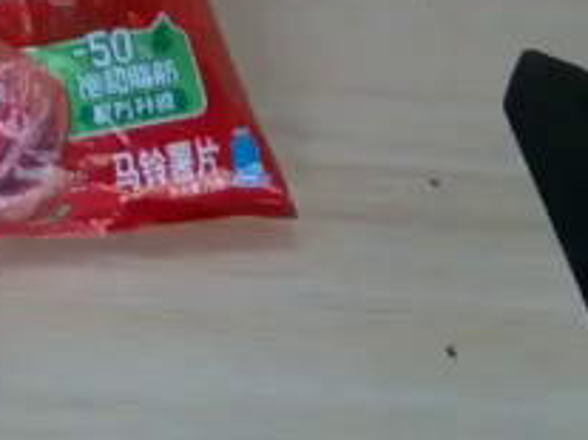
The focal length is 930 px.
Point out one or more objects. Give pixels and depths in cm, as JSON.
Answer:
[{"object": "chips", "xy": [49, 1], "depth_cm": 32.0}]

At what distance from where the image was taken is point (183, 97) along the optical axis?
12.69 inches

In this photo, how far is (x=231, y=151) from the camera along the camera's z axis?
322 mm

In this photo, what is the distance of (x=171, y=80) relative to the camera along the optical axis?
32.3 centimetres

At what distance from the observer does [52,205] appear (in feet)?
1.005

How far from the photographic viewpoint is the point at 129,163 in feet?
1.026

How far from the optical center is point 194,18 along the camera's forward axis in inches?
13.22

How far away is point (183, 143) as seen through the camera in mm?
318

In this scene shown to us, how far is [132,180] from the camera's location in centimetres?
31.2

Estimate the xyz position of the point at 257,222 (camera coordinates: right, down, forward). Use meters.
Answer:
(-0.015, 0.001, 0.353)
